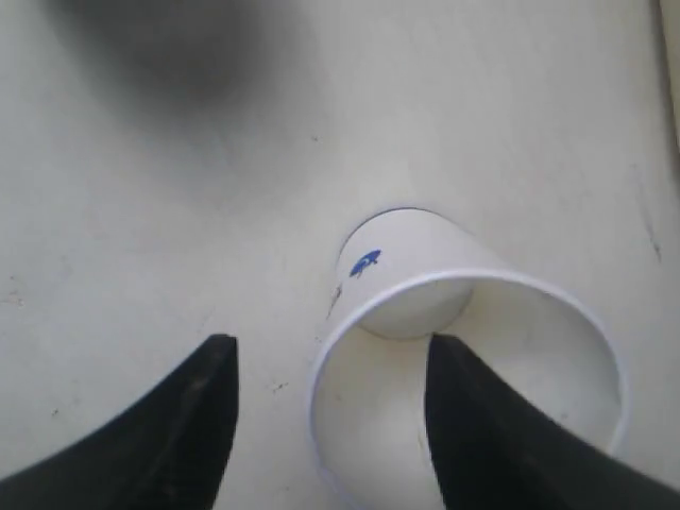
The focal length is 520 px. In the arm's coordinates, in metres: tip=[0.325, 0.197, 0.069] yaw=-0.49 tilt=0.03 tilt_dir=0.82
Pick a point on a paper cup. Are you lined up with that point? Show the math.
Paper cup: pixel (421, 250)
Where the gripper would land: (333, 249)
Offset right in the picture ≈ 0.021 m
Offset up in the picture ≈ 0.022 m
Picture right, in the arm's axes = (cos(yaw), sin(yaw)) = (cos(-0.49), sin(-0.49)) = (0.882, -0.471)
Picture up, in the arm's axes = (-sin(yaw), cos(yaw)) = (0.471, 0.882)
Move = offset right × picture right + offset up × picture up = 0.021 × (0.882, -0.471) + 0.022 × (0.471, 0.882) = (0.029, 0.010) m
Target = tip + move = (0.325, 0.197) + (0.029, 0.010) = (0.354, 0.207) m
Distance to move = √(0.029² + 0.010²) = 0.031 m
Lined up (within 0.02 m)? 0.031 ≥ 0.02, so no
